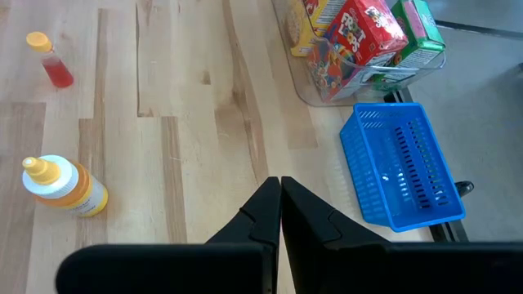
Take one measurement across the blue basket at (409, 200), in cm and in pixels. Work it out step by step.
Actual span ≈ 11.7 cm
Opposite edges: (352, 177), (440, 152)
Span in pixels = √((440 - 352)² + (177 - 152)²) = 91 px
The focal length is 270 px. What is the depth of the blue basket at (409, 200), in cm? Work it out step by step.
Depth = focal length × actual span / span in pixels = 270 × 11.7 / 91 = 34.7 cm
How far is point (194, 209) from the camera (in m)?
0.28
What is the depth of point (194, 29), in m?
0.37
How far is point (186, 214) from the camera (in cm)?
27.8
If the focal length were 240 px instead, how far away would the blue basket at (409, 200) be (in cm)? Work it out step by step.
Depth = focal length × actual span / span in pixels = 240 × 11.7 / 91 = 30.9 cm
